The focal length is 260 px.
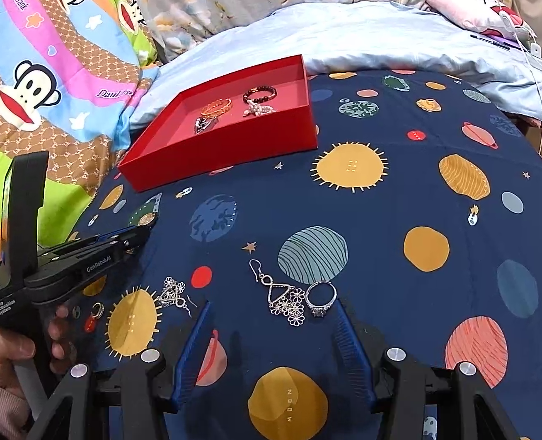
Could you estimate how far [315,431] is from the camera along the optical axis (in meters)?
0.100

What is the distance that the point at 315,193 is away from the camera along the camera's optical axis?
0.213 m

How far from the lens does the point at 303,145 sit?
0.812 feet

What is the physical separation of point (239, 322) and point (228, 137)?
6.85 inches

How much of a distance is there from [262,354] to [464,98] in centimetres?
40.7

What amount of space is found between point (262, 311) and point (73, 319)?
0.222 meters

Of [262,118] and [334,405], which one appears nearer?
[334,405]

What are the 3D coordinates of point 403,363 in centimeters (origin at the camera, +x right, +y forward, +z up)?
(4.3, 6.5, -4.5)

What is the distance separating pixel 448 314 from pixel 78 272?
233 mm

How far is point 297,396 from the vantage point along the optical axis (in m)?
0.117

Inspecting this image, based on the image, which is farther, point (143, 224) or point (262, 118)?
point (143, 224)

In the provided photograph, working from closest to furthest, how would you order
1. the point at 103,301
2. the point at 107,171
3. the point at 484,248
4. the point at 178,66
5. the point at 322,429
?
the point at 322,429, the point at 484,248, the point at 103,301, the point at 107,171, the point at 178,66

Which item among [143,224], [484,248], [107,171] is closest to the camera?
[484,248]

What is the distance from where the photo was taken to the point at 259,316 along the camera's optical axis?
15.7 cm

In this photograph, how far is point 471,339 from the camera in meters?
0.102

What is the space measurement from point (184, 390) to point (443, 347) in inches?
5.26

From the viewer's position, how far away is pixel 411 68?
0.351 metres

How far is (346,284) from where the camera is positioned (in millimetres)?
153

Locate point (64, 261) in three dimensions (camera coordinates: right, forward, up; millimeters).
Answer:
(-134, 125, -23)

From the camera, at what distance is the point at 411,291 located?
136 mm

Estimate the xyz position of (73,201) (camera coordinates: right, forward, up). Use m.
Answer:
(-0.350, 0.359, 0.042)

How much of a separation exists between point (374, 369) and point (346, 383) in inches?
2.51

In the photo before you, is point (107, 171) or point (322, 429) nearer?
point (322, 429)
